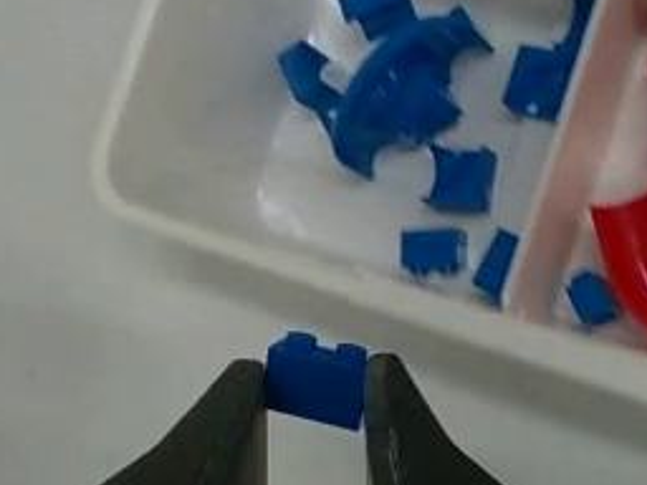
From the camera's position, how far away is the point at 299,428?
27.5 cm

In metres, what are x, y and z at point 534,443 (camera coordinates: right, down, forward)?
(0.052, 0.050, 0.244)

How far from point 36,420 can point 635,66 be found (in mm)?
209

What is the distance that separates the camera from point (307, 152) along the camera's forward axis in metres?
0.286

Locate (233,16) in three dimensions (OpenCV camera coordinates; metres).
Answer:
(-0.024, -0.060, 0.267)

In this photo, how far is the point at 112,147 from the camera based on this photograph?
24.5 centimetres

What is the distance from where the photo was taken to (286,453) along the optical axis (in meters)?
0.276

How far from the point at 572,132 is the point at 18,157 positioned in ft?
0.660

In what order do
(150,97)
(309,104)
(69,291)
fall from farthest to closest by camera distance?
1. (69,291)
2. (309,104)
3. (150,97)

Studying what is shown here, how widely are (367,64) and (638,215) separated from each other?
72 millimetres

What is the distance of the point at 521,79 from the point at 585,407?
0.269ft

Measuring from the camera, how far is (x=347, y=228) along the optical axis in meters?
0.276

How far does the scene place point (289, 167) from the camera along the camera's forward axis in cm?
28.8

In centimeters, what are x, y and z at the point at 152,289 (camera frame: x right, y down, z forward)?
(-5.2, 1.4, 30.6)

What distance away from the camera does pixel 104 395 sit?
0.308m

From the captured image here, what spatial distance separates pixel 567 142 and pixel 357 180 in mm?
76

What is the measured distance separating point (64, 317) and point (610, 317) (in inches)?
6.93

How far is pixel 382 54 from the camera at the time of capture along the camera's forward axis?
23.7cm

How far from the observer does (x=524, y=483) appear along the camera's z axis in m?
0.244

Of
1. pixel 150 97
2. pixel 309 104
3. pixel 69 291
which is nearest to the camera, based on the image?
pixel 150 97

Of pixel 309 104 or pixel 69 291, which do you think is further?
pixel 69 291
